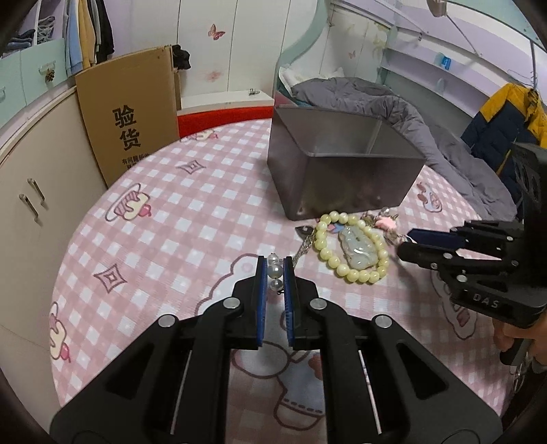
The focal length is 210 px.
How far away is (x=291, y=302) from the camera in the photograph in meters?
0.080

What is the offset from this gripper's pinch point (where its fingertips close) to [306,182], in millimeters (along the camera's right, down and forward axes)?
(23, -55, 22)

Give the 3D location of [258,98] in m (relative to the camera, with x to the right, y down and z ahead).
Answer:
(-0.116, -0.776, 1.313)

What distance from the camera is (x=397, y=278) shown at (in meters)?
0.151

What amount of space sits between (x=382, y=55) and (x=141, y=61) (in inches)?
83.58

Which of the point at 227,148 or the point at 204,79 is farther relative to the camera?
the point at 204,79

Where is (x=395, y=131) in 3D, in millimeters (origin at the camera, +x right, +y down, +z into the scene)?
(140, -93, 206)

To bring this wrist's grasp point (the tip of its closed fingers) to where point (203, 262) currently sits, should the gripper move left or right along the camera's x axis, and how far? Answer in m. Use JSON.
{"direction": "left", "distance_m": 0.052}

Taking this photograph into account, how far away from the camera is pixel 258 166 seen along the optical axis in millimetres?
230

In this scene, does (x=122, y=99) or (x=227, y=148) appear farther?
(x=122, y=99)

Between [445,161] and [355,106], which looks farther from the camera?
[355,106]

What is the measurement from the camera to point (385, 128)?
0.221 meters

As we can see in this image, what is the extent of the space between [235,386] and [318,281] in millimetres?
94

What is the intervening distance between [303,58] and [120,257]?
181.9 cm

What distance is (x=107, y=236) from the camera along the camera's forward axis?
142 mm

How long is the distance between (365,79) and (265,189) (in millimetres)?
2183

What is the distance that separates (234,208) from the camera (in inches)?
7.23

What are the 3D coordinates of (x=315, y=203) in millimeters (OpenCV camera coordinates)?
(33, -6, 172)

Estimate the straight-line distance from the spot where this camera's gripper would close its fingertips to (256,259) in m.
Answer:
0.026

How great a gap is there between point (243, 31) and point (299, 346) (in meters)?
1.696

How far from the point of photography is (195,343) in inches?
2.07

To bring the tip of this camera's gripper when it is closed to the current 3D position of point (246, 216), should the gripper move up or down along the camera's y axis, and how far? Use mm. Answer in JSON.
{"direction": "up", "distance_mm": 30}

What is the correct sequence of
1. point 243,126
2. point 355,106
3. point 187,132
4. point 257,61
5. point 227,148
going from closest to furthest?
point 227,148, point 243,126, point 355,106, point 187,132, point 257,61

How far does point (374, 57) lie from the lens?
1.510 m

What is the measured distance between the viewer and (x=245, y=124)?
297mm

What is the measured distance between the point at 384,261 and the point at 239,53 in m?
1.640

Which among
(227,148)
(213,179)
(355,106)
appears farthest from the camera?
(355,106)
